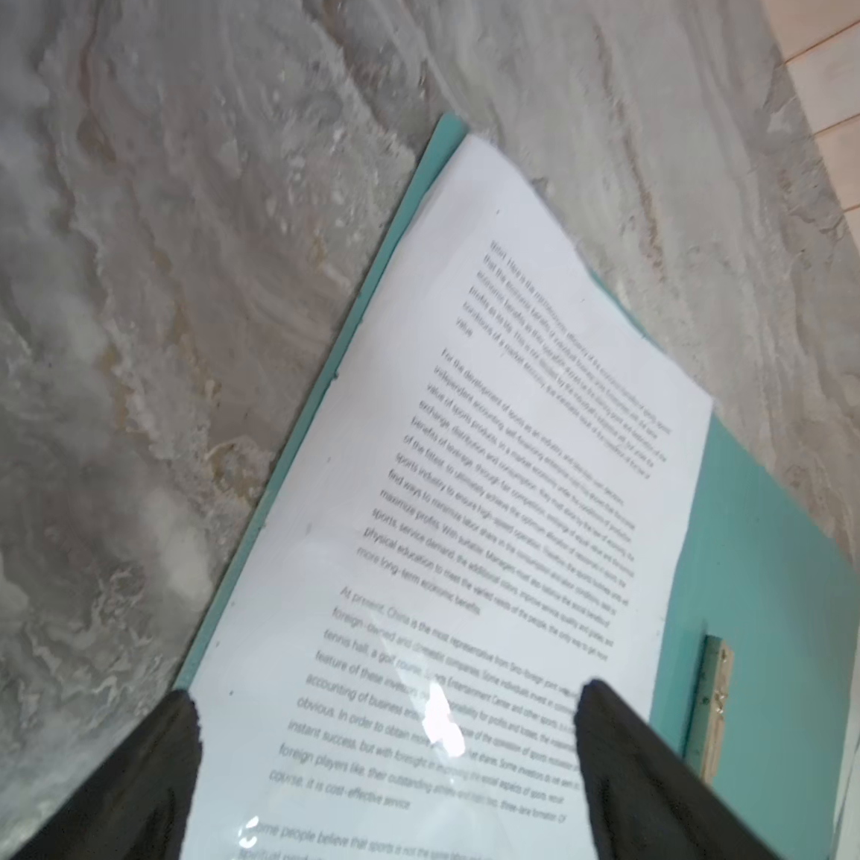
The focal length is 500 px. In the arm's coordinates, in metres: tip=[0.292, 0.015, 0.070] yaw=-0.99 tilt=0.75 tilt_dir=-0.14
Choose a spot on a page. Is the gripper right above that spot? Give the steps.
Page: pixel (457, 575)
Where the gripper would land: (269, 626)
Gap right in the picture ≈ 0.071 m
Gap up in the picture ≈ 0.006 m
Picture right, in the arm's axes = (cos(yaw), sin(yaw)) = (cos(-0.99), sin(-0.99)) = (0.549, -0.836)
Picture up, in the arm's axes = (-sin(yaw), cos(yaw)) = (0.836, 0.549)
Move = gap right · picture right + gap up · picture up = 0.071 · (0.549, -0.836) + 0.006 · (0.836, 0.549) = (0.044, -0.056) m
New position = tip + move = (0.292, 0.015) + (0.044, -0.056) = (0.336, -0.041) m
Length of the move = √(0.044² + (-0.056)²) = 0.071 m
Lined up (within 0.02 m)? 0.071 ≥ 0.02, so no
